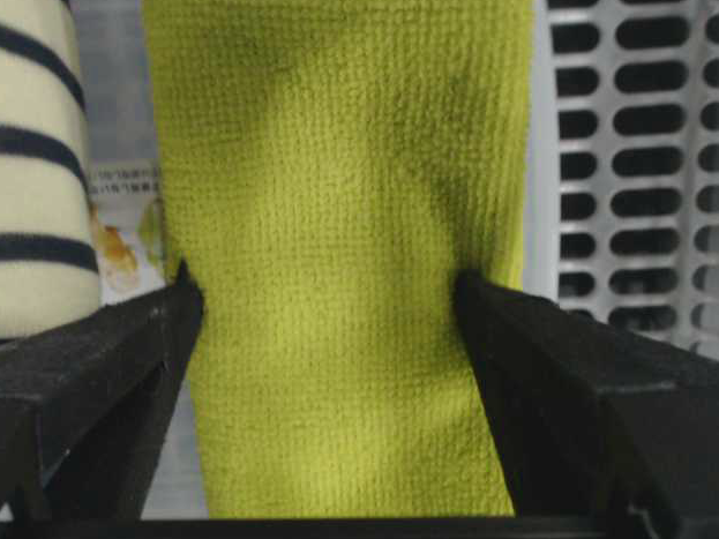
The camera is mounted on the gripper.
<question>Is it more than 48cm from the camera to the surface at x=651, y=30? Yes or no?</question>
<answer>No</answer>
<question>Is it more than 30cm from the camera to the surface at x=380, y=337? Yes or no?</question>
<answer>No</answer>
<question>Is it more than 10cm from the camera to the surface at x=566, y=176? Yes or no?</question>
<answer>Yes</answer>
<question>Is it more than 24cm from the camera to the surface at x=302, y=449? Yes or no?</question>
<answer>No</answer>
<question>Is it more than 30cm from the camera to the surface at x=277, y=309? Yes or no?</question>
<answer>No</answer>
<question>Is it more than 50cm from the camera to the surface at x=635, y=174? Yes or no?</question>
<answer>No</answer>
